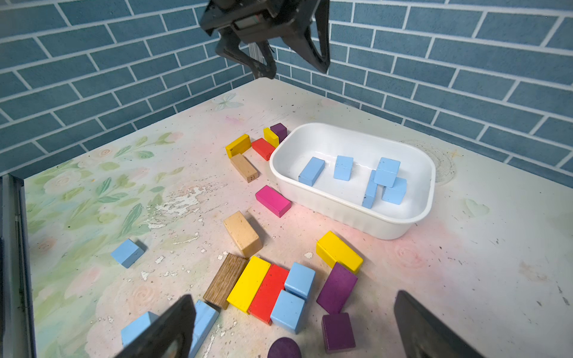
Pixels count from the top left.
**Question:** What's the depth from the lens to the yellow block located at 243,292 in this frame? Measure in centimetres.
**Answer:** 25.1 centimetres

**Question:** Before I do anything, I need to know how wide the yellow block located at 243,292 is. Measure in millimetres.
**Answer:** 28 millimetres

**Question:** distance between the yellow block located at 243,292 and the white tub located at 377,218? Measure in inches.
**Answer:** 7.6 inches

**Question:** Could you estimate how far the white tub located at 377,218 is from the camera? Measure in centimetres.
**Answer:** 26.6 centimetres

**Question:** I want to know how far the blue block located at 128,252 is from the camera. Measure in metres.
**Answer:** 0.296 metres

